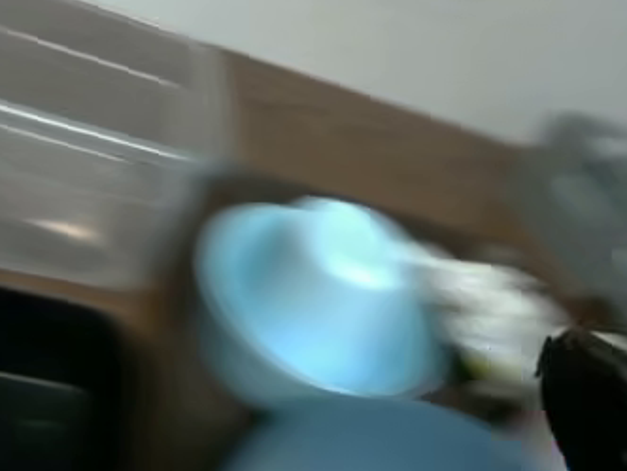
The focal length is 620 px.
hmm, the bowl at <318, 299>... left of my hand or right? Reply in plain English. To reach the bowl at <318, 299>, the hand has to go right.
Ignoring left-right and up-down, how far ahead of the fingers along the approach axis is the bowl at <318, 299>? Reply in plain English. To be level with the bowl at <318, 299>, the gripper must still advance 14.3 cm.
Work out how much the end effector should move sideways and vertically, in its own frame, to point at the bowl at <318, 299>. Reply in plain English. The in-plane displacement from the gripper axis to the bowl at <318, 299> amounts to 2.9 cm to the right and 10.7 cm down.
